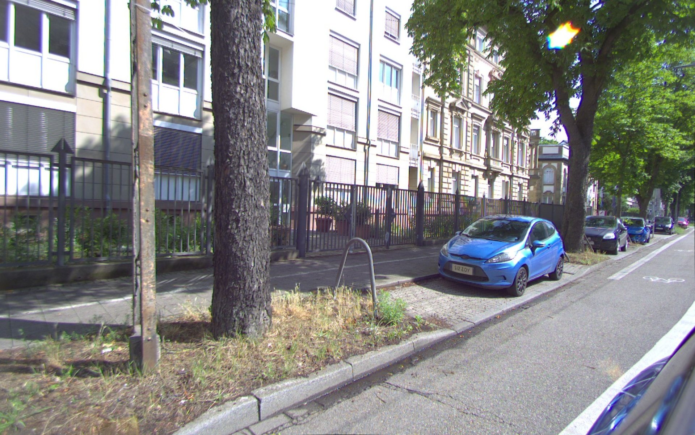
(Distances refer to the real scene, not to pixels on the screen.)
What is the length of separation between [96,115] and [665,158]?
100ft

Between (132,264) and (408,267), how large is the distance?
18.8ft

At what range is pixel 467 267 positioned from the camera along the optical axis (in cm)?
688

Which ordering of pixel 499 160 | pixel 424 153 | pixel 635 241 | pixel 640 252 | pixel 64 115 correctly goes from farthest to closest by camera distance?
pixel 499 160
pixel 424 153
pixel 635 241
pixel 640 252
pixel 64 115

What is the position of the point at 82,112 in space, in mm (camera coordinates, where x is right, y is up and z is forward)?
(-7808, 2919, 10792)

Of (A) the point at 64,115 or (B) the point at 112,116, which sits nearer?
(A) the point at 64,115

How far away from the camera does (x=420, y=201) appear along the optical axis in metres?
13.0

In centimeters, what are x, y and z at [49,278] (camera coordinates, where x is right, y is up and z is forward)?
(-467, -100, 571)

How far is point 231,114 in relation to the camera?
3.44m

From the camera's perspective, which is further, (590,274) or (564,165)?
(564,165)

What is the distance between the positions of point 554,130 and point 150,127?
1260 centimetres

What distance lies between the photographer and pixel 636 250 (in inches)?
622

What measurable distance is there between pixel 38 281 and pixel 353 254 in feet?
22.0

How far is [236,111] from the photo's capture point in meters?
3.46

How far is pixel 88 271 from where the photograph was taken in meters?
6.05

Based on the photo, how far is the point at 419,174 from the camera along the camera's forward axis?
22999mm

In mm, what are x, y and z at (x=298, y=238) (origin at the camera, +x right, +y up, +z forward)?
(-1157, -620, 9258)

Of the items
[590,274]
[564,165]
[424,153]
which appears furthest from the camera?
[564,165]

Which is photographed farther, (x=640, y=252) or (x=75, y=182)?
(x=640, y=252)

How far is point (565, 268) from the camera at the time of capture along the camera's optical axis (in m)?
8.66

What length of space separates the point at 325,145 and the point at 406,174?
667 centimetres

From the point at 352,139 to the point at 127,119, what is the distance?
1053 centimetres

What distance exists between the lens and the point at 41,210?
575cm
